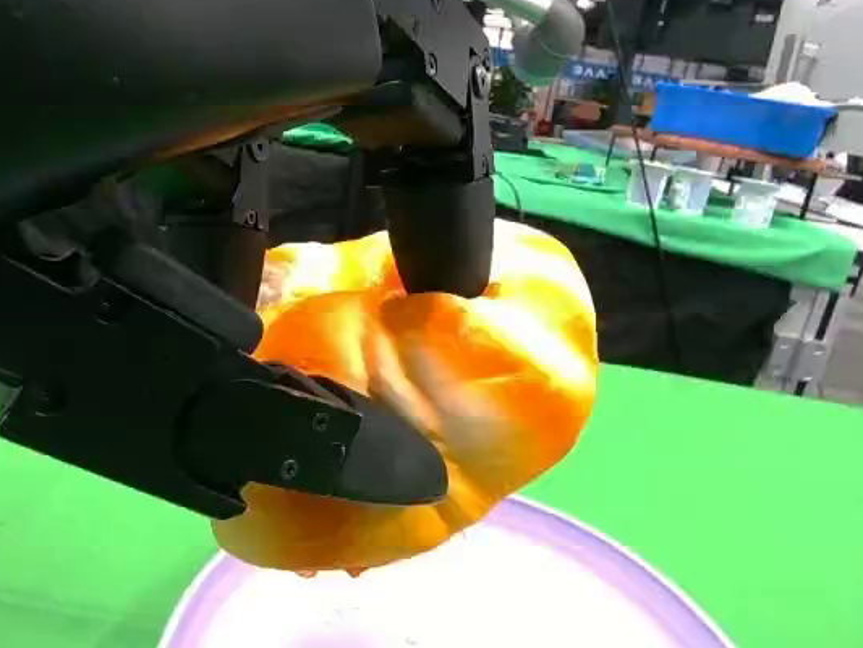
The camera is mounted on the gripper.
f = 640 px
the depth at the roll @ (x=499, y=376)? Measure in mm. 139 millimeters.
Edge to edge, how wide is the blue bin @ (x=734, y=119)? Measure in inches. 2.9 inches.
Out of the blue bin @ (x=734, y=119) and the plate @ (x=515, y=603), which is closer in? The plate.
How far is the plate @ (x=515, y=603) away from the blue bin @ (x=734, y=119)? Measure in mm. 834 millimeters.
